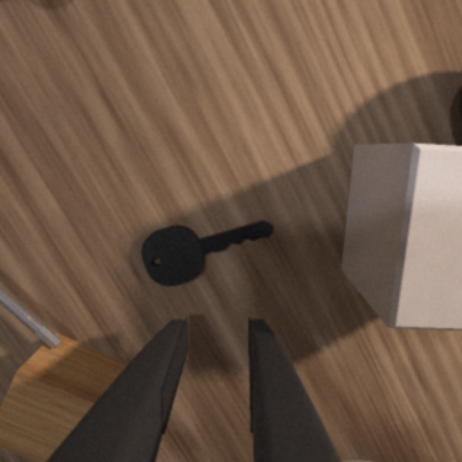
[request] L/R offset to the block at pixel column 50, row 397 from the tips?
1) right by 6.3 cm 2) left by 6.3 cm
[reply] 2
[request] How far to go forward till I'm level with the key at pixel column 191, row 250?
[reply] 1.5 cm.
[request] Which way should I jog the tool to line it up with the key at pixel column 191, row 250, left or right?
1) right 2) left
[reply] 2
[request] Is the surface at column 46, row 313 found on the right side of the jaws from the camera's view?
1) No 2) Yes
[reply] 1
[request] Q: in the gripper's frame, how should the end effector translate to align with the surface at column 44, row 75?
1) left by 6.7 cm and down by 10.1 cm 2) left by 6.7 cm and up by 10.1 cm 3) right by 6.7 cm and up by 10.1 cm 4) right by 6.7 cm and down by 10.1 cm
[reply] 2
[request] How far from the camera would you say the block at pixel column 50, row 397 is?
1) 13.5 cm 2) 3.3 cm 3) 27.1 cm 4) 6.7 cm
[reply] 1
